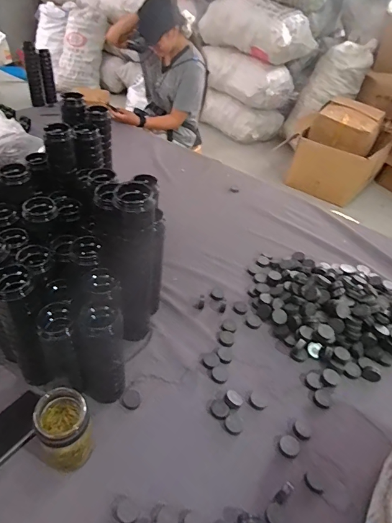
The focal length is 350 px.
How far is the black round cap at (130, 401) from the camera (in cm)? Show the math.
Opposite edges: (130, 389), (130, 410)
Real size ≈ 4.0 cm
Size in the image = 410 - 389 = 21 px
Distance = focal length × real size / size in the image = 350 × 4.0 / 21 = 66.7 cm
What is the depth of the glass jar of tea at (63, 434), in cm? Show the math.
Opposite edges: (62, 387), (62, 471)
Real size ≈ 13.2 cm
Size in the image = 471 - 387 = 84 px
Distance = focal length × real size / size in the image = 350 × 13.2 / 84 = 55.0 cm
